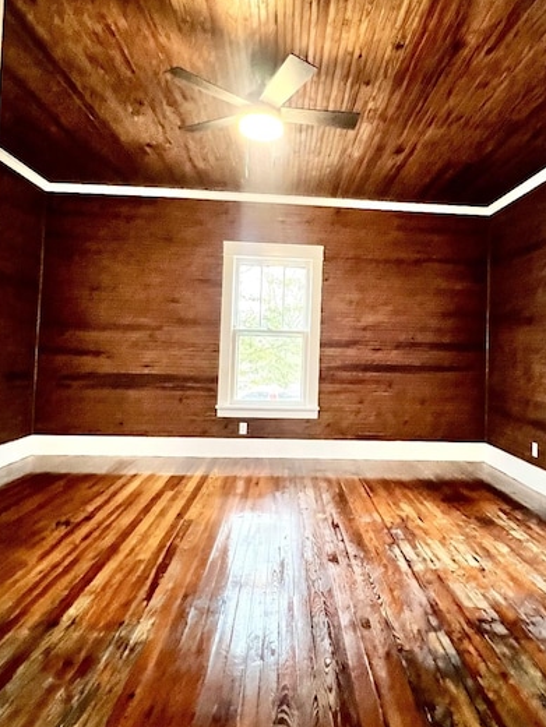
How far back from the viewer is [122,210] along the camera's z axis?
556 cm

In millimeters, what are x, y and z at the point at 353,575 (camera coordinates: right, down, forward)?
(444, 1112, 2735)

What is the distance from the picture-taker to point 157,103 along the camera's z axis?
3.52 m

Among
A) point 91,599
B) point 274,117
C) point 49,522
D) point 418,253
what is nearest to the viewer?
point 91,599

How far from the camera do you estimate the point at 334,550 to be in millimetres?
3098

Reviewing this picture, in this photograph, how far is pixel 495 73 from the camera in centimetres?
275

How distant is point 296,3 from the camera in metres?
2.32

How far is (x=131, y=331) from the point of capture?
5637mm

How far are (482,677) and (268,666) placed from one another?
0.78m

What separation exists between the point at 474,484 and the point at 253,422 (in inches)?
92.1

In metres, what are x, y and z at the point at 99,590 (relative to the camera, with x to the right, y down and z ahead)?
(-0.81, 1.08, 2.61)

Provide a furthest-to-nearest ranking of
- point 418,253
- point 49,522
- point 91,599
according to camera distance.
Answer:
point 418,253 → point 49,522 → point 91,599

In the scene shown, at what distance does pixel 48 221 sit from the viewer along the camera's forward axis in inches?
220

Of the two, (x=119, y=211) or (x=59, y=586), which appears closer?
(x=59, y=586)

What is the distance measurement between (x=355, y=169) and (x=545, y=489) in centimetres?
330

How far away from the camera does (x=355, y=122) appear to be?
3028mm

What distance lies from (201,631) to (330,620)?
547 mm

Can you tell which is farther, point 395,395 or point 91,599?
point 395,395

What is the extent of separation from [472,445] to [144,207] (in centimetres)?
445

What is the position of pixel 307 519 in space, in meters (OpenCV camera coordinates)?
(0.27, 1.09, 3.67)

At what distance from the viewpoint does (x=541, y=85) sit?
9.34 ft

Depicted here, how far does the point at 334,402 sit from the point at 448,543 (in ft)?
8.47
